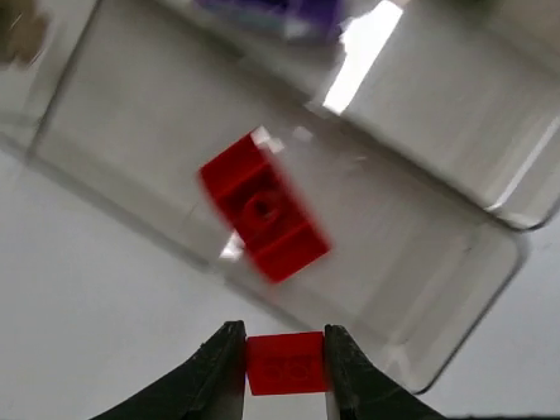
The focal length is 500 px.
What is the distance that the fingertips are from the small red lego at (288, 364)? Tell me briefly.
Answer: Measured at the fingertips, my distance to the small red lego at (288, 364) is 12 mm.
